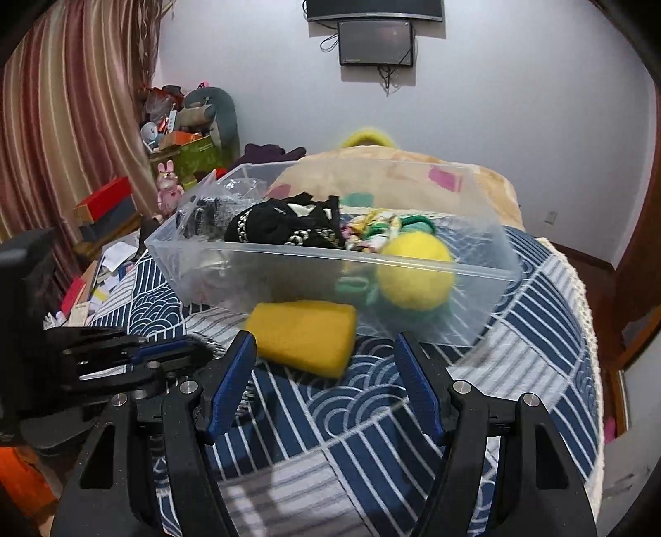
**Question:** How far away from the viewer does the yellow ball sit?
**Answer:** It's 12 cm away.

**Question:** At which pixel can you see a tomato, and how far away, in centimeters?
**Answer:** I can't tell, because I don't see any tomato.

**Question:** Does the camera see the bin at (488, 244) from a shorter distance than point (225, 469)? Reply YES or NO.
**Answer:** NO

